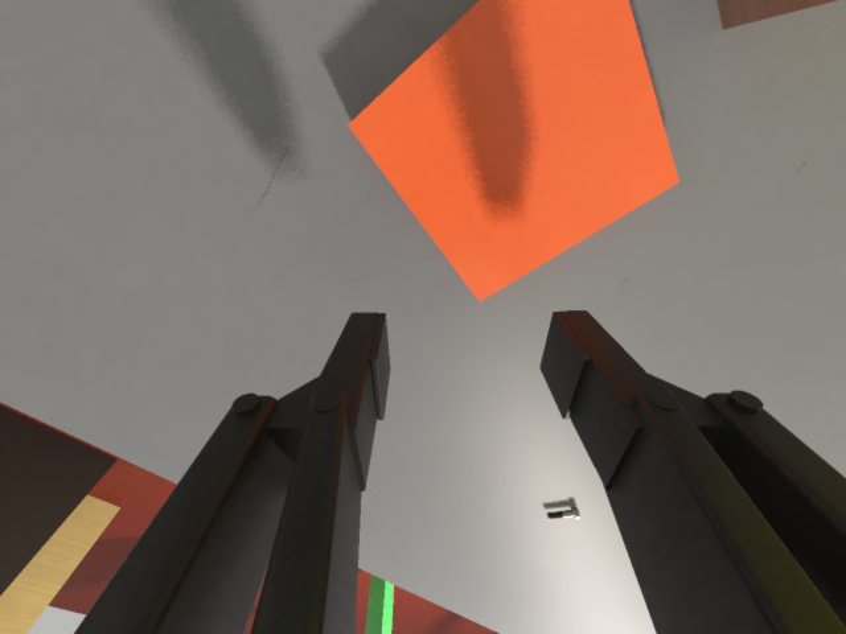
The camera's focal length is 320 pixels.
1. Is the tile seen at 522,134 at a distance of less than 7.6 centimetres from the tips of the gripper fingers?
yes
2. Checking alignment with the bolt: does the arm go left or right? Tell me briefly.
Measured against the claw, the bolt lies right.
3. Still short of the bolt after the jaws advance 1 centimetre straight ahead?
yes
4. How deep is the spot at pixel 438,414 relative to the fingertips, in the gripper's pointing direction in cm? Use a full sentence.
The remaining forward travel before the fingers are even with the spot at pixel 438,414 is 2.8 centimetres.
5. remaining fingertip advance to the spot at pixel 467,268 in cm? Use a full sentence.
The along-axis distance from the fingertips to the spot at pixel 467,268 works out to 2.0 centimetres.
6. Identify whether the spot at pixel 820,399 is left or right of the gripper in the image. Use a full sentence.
Relative to my fingers, the spot at pixel 820,399 is on my right.
